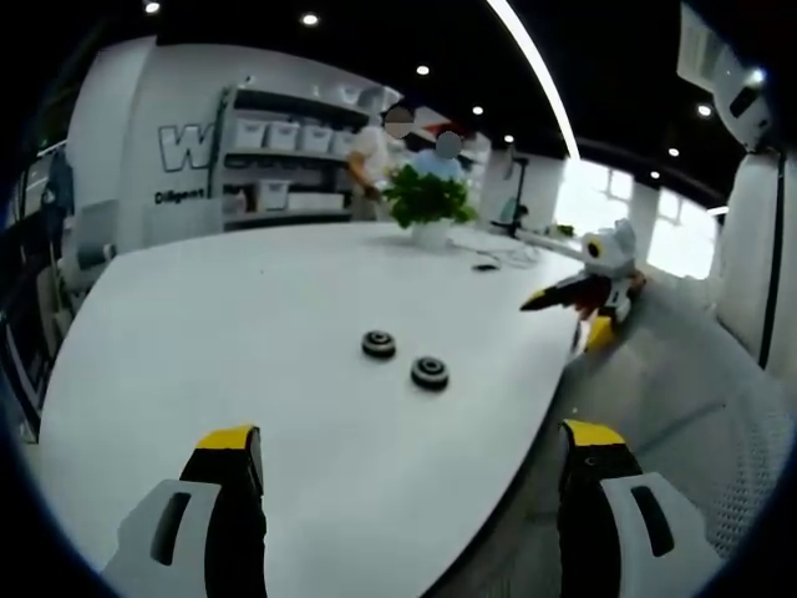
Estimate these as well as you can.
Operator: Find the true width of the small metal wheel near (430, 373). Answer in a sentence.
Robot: In reality, the small metal wheel near (430, 373) is 4.0cm wide.
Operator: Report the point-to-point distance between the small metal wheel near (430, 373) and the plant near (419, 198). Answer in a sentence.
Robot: The plant near (419, 198) lies at a distance from the small metal wheel near (430, 373) of about 75.7cm.
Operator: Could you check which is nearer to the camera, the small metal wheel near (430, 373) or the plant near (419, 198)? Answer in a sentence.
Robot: Of the plant near (419, 198) and the small metal wheel near (430, 373), the one nearer the lens is the small metal wheel.
